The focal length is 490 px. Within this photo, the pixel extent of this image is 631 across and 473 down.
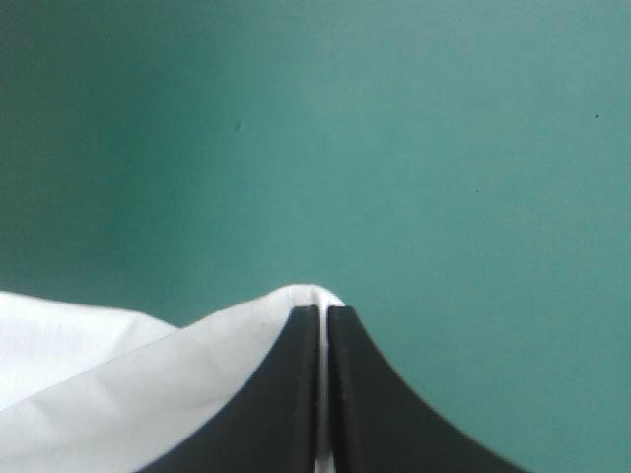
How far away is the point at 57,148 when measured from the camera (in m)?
0.306

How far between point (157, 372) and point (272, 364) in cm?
18.4

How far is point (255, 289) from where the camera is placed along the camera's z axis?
272 mm

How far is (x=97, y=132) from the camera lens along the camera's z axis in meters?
0.311

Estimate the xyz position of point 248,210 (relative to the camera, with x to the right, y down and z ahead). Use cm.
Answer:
(-3.9, -0.2, 29.0)

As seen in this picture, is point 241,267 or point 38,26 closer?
point 241,267

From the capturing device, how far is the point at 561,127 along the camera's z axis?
31.3 cm

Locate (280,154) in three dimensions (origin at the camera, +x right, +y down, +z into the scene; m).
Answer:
(-0.021, -0.037, 0.305)

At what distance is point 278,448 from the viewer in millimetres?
64

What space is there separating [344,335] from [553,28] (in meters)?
0.331

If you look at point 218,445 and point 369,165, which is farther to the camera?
point 369,165

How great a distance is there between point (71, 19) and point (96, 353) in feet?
0.772

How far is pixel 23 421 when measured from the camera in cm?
24.2

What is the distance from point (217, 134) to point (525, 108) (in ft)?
0.656

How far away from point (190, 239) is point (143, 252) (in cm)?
2.7

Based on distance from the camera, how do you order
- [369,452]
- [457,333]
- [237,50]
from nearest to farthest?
[369,452], [457,333], [237,50]

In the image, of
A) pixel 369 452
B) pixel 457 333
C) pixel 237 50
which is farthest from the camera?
pixel 237 50

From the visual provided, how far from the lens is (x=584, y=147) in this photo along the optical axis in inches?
12.09

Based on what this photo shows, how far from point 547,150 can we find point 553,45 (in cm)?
8.5

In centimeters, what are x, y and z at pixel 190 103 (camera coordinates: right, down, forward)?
(-8.1, -7.2, 31.9)

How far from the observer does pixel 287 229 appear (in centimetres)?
28.6

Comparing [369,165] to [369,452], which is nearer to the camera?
[369,452]

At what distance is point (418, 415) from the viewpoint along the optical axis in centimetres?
7.3
